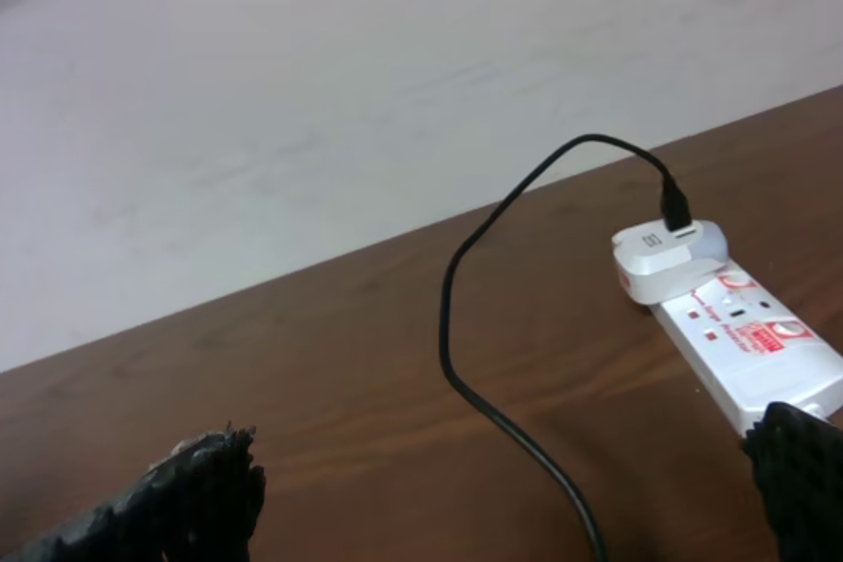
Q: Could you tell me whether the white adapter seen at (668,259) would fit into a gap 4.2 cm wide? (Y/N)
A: N.
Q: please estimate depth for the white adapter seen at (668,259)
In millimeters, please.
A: 322
